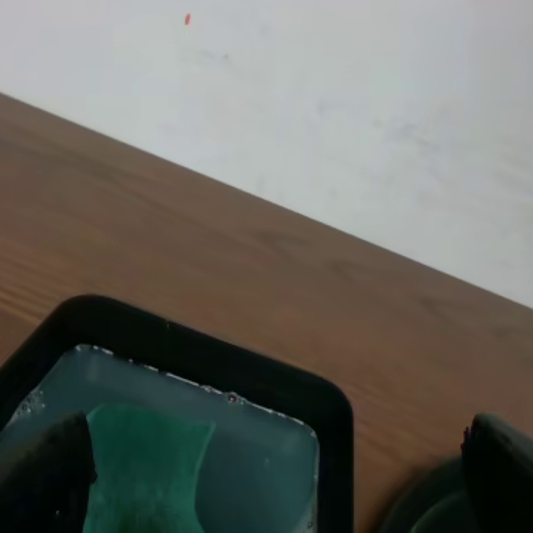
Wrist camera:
> Quick check: fingertips to the green scouring cloth at pixel (x=148, y=444), along the approach axis, how far?
approx. 0.124 m
> Please say if the green scouring cloth at pixel (x=148, y=444) is on the left or right of the tool.
left
